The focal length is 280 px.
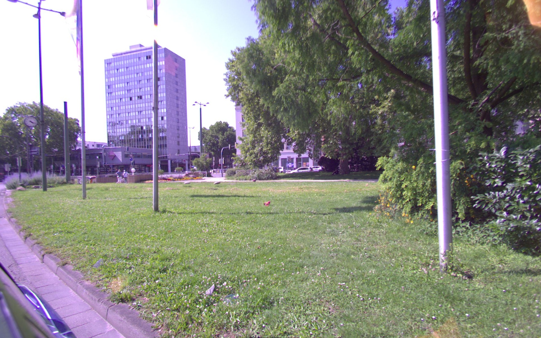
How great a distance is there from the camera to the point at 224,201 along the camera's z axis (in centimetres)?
1072

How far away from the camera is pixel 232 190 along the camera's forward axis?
14949mm

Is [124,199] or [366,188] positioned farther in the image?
[366,188]

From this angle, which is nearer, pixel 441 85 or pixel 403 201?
pixel 441 85

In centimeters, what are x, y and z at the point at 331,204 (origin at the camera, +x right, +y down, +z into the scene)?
(211, 112, 905)

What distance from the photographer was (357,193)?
479 inches

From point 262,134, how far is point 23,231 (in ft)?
80.9

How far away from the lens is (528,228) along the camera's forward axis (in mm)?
3545

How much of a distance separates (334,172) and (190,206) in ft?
108

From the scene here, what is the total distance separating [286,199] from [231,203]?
204 centimetres

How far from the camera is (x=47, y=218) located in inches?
313

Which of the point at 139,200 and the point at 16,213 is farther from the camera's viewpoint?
the point at 139,200

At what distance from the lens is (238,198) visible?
11171 mm

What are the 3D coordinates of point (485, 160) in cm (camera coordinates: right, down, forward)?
(328, -11, 421)

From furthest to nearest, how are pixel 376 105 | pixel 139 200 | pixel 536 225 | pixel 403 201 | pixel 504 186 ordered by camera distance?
pixel 376 105 > pixel 139 200 > pixel 403 201 > pixel 504 186 > pixel 536 225

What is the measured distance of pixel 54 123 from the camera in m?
79.8

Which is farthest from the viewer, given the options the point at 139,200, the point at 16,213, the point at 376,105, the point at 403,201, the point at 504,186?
the point at 376,105

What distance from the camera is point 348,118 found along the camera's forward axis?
1167 cm

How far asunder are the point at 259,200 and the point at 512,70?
787 cm

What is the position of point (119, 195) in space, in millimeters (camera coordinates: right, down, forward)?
(-7362, 1334, 14064)

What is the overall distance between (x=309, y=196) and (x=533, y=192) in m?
8.24

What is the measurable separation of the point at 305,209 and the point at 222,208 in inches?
104

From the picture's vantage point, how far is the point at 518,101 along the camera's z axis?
8632mm
